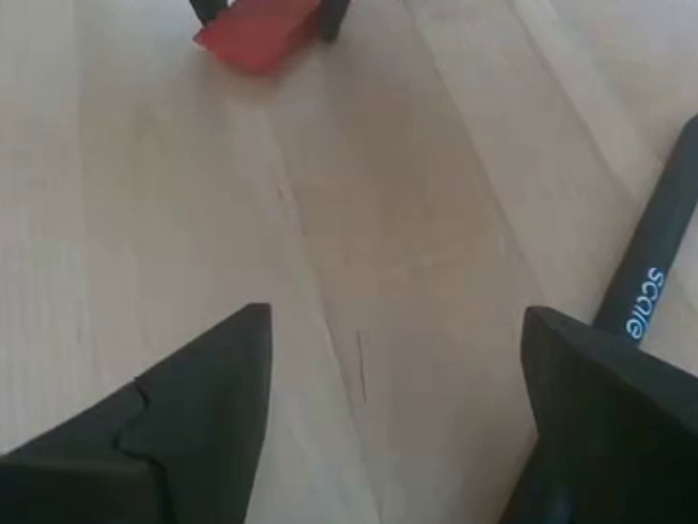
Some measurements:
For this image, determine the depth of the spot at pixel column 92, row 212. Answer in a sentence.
It's 5.6 inches away.
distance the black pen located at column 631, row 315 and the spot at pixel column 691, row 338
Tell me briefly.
Close to 0.6 inches.
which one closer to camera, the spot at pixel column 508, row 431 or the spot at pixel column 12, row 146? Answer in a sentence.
It's the spot at pixel column 508, row 431.
